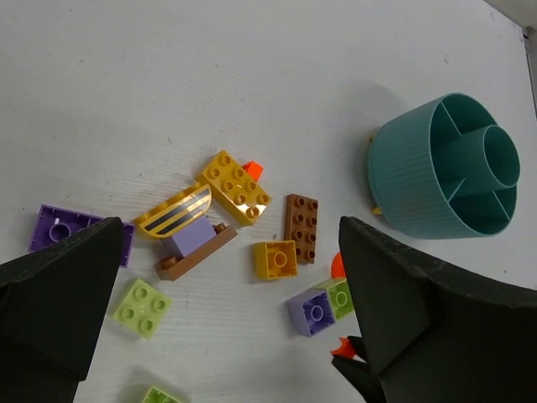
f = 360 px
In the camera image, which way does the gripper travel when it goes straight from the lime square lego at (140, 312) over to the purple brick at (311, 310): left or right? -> Right
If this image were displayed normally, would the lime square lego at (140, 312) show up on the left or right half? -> Left
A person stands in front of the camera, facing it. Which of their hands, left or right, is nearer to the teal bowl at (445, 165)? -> Left
